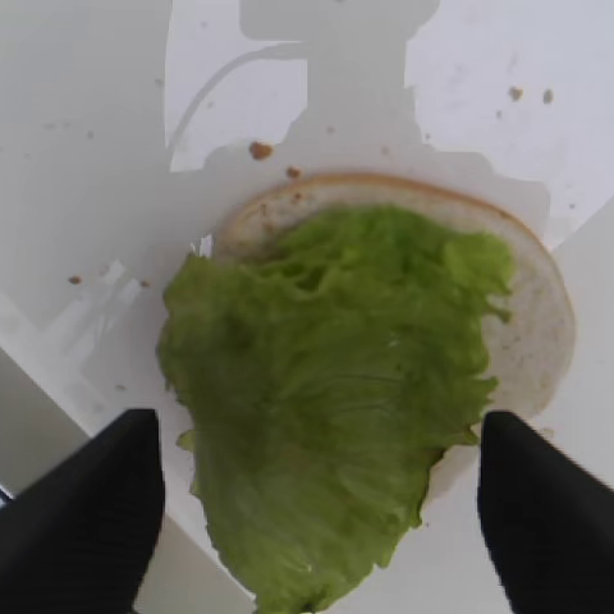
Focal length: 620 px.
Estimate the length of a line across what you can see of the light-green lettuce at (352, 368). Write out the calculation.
Physical size ≈ 7.8 cm
Edge pixels: (310, 218), (400, 539)
Size in the image = sqrt((400 - 310)^2 + (539 - 218)^2) = 333 px
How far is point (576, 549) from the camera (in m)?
0.074
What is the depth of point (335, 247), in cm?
12.3
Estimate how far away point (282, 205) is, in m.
0.132
